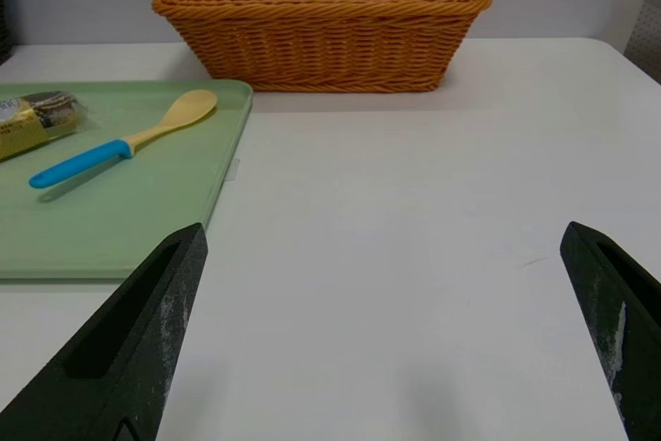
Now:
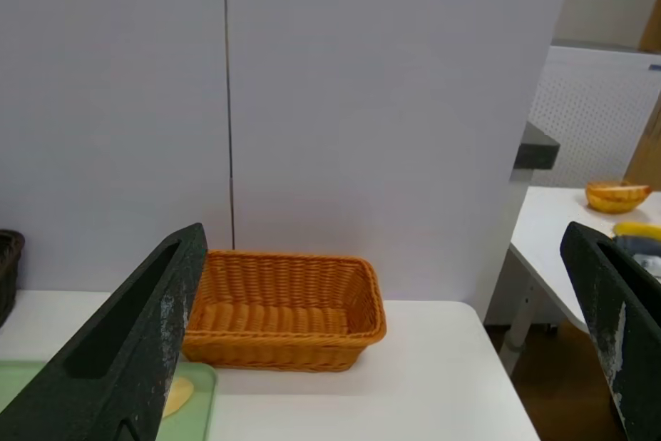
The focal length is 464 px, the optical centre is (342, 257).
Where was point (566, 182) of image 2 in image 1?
out of view
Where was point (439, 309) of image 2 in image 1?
[558, 44]
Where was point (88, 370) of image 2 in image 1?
on the gripper
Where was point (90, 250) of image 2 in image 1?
out of view
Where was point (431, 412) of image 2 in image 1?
[560, 126]
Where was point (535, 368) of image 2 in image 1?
hidden
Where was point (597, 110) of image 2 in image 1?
out of view
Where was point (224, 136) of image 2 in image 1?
out of view
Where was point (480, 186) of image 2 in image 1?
out of view
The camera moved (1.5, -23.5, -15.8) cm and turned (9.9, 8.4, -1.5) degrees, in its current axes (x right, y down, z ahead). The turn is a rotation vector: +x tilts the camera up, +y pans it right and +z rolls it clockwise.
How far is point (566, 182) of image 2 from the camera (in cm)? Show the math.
In image 1: out of view, so can't triangulate
Depth by eye ≈ 174.4 cm
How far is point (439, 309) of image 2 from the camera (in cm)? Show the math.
In image 1: (558, 44)
Lens distortion: small
Corrected for the turn = (558, 44) rotated by (-9.9, -8.4, 1.5) degrees = (474, 147)
Shift in y = 147 - 309 = -162 px
Pixels from centre = 147 - 257 = -110 px
Depth = (focal length · move down - pixels from centre · move ahead) / shift = (464 · (-23.5) - (-110) · (-15.8)) / (-162) = (-10904 - 1738) / (-162) = -12642 / (-162) = 78.0 cm
